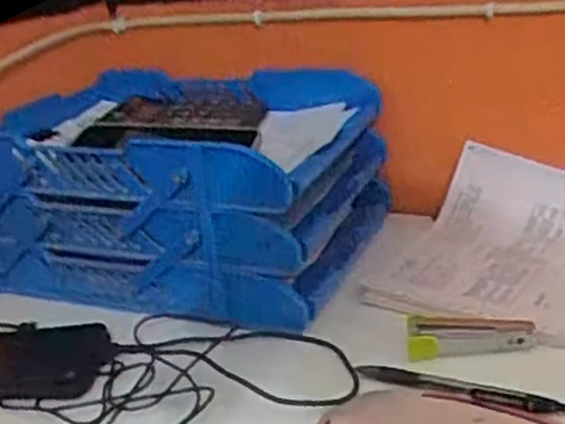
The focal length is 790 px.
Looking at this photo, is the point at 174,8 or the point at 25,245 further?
the point at 174,8

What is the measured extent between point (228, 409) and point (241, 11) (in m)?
0.468

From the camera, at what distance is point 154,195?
0.633 m

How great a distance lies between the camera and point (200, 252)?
2.088 feet

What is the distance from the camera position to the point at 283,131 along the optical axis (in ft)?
2.790

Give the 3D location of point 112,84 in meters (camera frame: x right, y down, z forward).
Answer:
(-0.194, -0.144, 0.889)

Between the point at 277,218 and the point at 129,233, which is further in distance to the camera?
the point at 129,233

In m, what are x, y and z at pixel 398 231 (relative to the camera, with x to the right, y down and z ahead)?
(0.115, 0.020, 0.782)

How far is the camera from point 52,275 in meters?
0.711

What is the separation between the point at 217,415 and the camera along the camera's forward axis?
20.00 inches

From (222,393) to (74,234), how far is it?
0.238m

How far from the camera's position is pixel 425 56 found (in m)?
0.874

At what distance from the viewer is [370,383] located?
1.832ft

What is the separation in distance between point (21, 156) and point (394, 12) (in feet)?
1.249

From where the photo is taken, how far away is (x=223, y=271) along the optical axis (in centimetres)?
63.5

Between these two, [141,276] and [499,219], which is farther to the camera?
[499,219]

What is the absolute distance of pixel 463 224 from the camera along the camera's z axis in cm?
76.3

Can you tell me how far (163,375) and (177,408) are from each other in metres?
0.038

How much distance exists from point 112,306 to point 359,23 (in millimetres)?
374

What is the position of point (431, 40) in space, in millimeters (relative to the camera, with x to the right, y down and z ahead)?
(157, -182, 835)

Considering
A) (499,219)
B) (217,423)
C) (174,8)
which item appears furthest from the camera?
(174,8)

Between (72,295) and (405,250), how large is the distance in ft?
1.016

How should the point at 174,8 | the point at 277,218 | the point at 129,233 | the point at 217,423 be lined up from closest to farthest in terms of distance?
1. the point at 217,423
2. the point at 277,218
3. the point at 129,233
4. the point at 174,8
